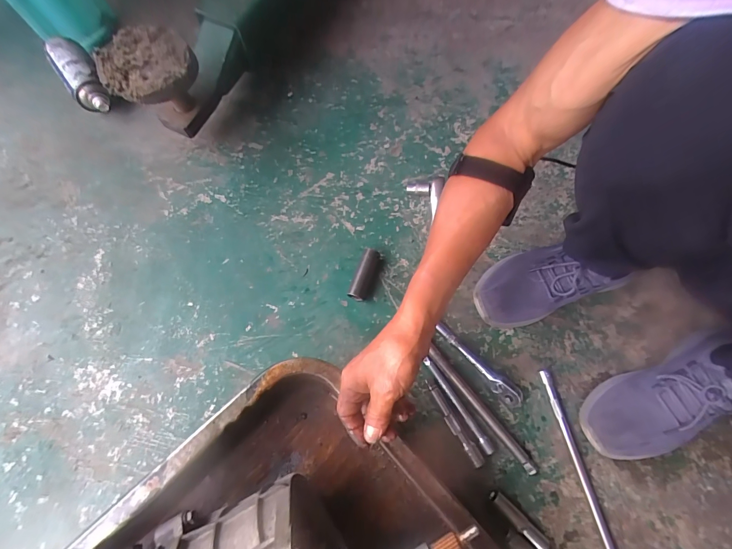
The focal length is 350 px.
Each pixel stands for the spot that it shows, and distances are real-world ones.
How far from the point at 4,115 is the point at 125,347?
19.78 inches

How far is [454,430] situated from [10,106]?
0.93 meters

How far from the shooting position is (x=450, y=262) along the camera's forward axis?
34.3cm

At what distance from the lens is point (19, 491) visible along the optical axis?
0.45 metres

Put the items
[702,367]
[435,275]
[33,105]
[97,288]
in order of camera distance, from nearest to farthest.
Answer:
[435,275], [702,367], [97,288], [33,105]

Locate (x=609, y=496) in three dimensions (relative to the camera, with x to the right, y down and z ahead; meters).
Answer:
(0.323, 0.295, 0.459)

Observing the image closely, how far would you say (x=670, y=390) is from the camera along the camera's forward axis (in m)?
0.44

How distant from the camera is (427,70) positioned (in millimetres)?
673

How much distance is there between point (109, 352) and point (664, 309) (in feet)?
2.74

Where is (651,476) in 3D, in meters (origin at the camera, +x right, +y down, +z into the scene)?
(0.385, 0.272, 0.466)

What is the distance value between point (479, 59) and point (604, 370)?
62.3 centimetres

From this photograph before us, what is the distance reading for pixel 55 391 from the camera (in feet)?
1.59

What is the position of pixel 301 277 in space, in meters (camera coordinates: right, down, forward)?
(-0.101, 0.004, 0.545)

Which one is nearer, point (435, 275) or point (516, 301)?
point (435, 275)

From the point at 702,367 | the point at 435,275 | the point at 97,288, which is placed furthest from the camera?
the point at 97,288

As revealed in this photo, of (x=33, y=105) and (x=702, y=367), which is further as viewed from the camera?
(x=33, y=105)

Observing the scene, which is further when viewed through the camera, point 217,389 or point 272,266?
point 272,266

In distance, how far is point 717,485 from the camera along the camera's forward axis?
0.46m

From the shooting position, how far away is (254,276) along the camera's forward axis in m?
0.54

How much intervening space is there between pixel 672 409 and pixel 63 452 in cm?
79.4

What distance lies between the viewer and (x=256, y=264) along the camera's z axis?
55.0 cm

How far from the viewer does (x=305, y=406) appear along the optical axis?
18.08 inches

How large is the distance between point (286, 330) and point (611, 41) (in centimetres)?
46.9
